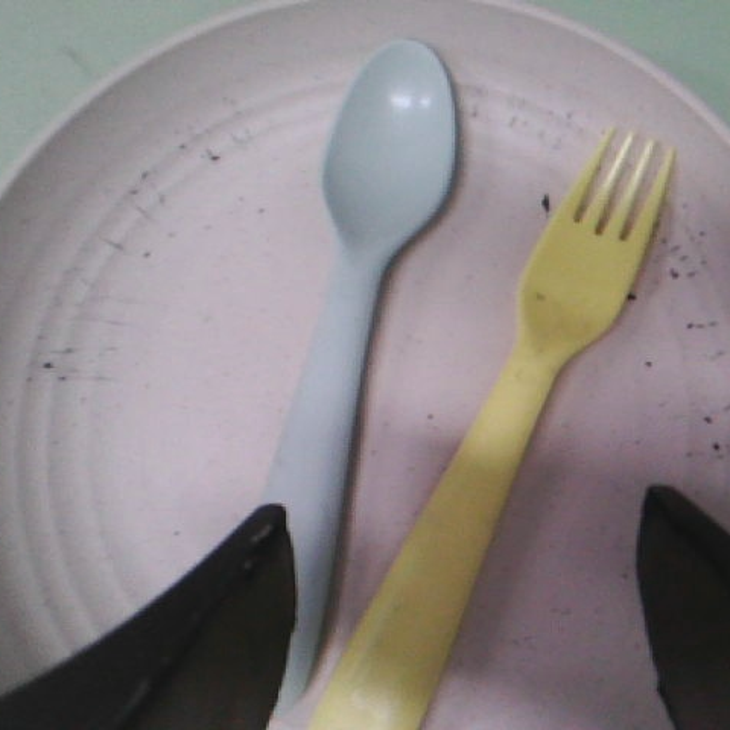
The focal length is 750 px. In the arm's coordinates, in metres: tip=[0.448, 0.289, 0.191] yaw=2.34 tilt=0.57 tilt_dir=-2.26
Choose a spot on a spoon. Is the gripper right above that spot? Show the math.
Spoon: pixel (388, 174)
Where the gripper would land: (495, 539)
Offset right in the image ~ -0.023 m
Offset up in the image ~ 0.086 m
Image right, in the arm's axes = (cos(yaw), sin(yaw)) = (cos(2.34), sin(2.34)) = (-0.696, 0.718)
Image up, in the arm's axes = (-sin(yaw), cos(yaw)) = (-0.718, -0.696)
Move = offset right * image right + offset up * image up = -0.023 * (-0.696, 0.718) + 0.086 * (-0.718, -0.696) = (-0.046, -0.076) m
New position = tip + move = (0.448, 0.289) + (-0.046, -0.076) = (0.402, 0.213) m
Distance to move = sqrt((-0.046)**2 + (-0.076)**2) = 0.089 m
Lined up (within 0.02 m)? 0.089 >= 0.02, so no
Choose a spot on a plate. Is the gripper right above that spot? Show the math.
Plate: pixel (154, 247)
Where the gripper would land: (495, 539)
Offset right in the image ~ -0.082 m
Offset up in the image ~ 0.072 m
Image right, in the arm's axes = (cos(yaw), sin(yaw)) = (cos(2.34), sin(2.34)) = (-0.696, 0.718)
Image up, in the arm's axes = (-sin(yaw), cos(yaw)) = (-0.718, -0.696)
Move = offset right * image right + offset up * image up = -0.082 * (-0.696, 0.718) + 0.072 * (-0.718, -0.696) = (0.005, -0.109) m
New position = tip + move = (0.448, 0.289) + (0.005, -0.109) = (0.453, 0.180) m
Distance to move = sqrt(0.005**2 + (-0.109)**2) = 0.109 m
Lined up (within 0.02 m)? 0.109 >= 0.02, so no
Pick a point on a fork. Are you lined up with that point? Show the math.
Fork: pixel (587, 257)
Where the gripper would land: (495, 539)
Offset right in the image ~ 0.024 m
Offset up in the image ~ 0.064 m
Image right, in the arm's axes = (cos(yaw), sin(yaw)) = (cos(2.34), sin(2.34)) = (-0.696, 0.718)
Image up, in the arm's axes = (-sin(yaw), cos(yaw)) = (-0.718, -0.696)
Move = offset right * image right + offset up * image up = 0.024 * (-0.696, 0.718) + 0.064 * (-0.718, -0.696) = (-0.063, -0.027) m
New position = tip + move = (0.448, 0.289) + (-0.063, -0.027) = (0.385, 0.262) m
Distance to move = sqrt((-0.063)**2 + (-0.027)**2) = 0.069 m
Lined up (within 0.02 m)? 0.069 >= 0.02, so no
